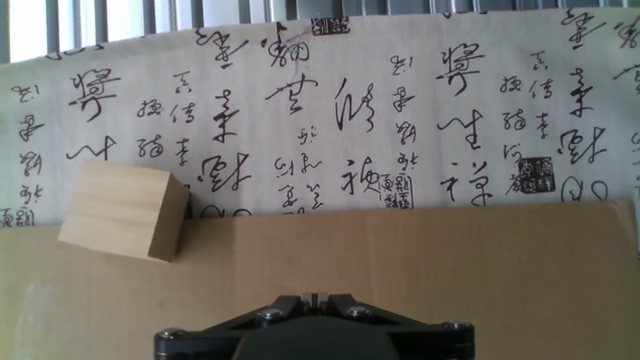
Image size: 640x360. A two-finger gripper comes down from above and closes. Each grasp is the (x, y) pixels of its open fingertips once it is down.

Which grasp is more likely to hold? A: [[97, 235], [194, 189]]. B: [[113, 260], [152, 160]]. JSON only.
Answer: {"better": "B", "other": "finger_hits_object"}

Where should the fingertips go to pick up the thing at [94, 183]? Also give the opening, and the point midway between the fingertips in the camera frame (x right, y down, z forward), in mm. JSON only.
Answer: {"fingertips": [[113, 266], [150, 153]], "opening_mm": 86, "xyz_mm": [-140, 24, 332]}

